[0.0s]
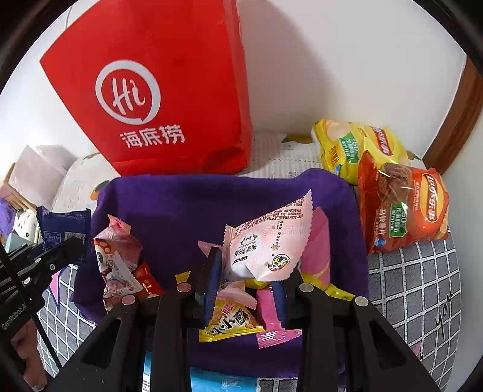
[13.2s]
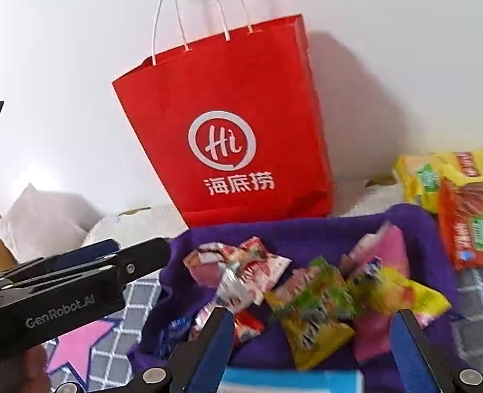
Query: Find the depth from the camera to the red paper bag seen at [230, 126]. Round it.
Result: 36 centimeters
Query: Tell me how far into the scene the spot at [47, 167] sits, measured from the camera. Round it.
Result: 63 centimeters
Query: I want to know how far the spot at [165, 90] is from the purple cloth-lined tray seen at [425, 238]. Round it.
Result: 34 centimeters
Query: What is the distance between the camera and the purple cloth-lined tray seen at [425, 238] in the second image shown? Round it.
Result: 31 centimeters
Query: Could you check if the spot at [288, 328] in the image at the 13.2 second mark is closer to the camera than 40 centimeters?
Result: yes
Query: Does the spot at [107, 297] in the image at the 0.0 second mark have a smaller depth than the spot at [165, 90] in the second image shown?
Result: yes
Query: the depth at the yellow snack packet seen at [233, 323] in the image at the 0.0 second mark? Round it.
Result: 14 centimeters
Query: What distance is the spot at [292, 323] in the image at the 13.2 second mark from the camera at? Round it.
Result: 27 centimeters
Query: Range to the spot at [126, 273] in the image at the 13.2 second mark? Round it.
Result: 16 centimeters
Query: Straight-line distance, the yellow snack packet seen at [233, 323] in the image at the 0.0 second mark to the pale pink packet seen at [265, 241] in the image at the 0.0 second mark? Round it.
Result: 10 centimeters
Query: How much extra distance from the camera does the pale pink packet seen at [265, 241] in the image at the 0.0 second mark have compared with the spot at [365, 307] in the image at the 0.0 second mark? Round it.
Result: 4 centimeters
